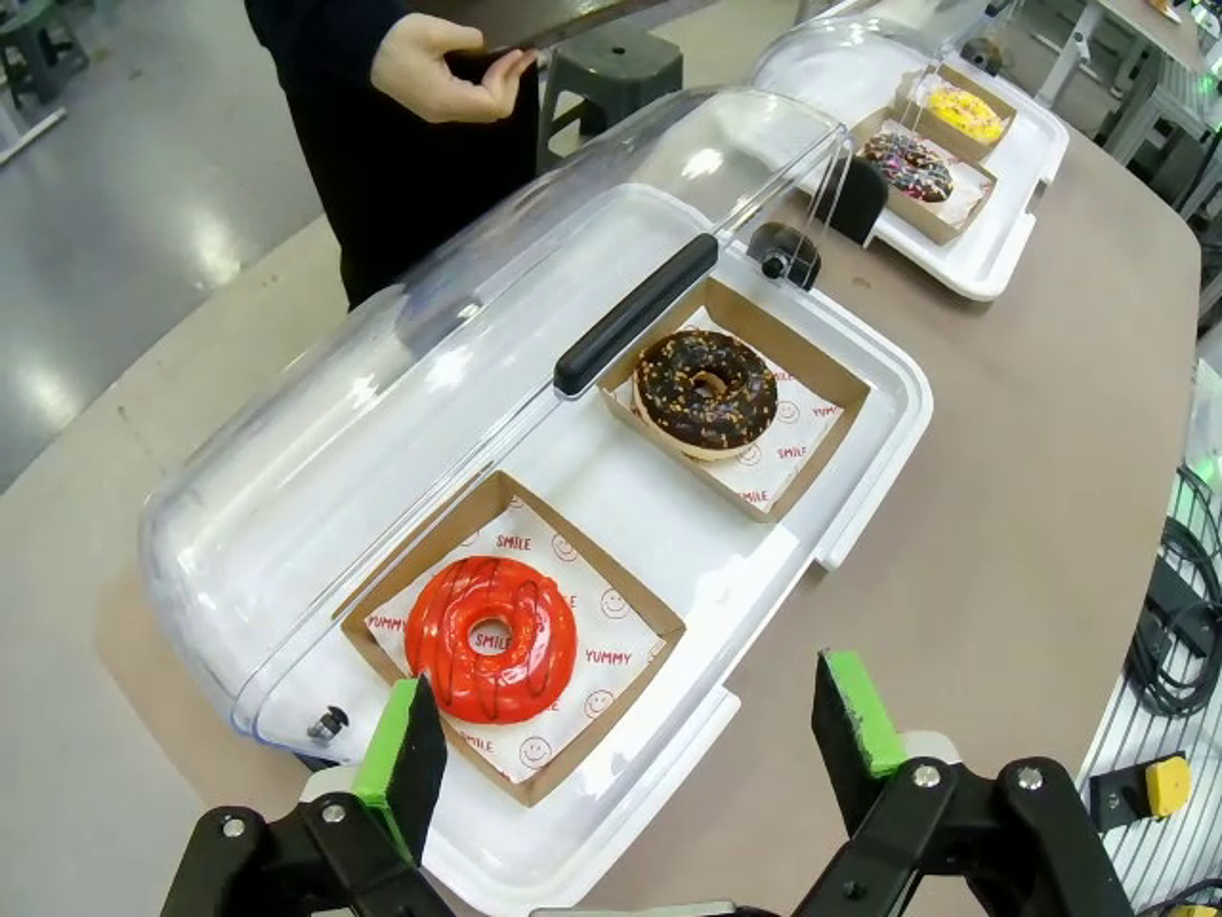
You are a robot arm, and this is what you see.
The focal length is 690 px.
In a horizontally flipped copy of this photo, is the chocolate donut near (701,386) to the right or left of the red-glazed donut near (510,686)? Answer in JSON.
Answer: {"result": "left"}
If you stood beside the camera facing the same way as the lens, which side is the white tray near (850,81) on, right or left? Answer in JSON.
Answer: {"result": "right"}
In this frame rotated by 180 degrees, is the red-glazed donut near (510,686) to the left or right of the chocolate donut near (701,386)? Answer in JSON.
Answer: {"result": "right"}
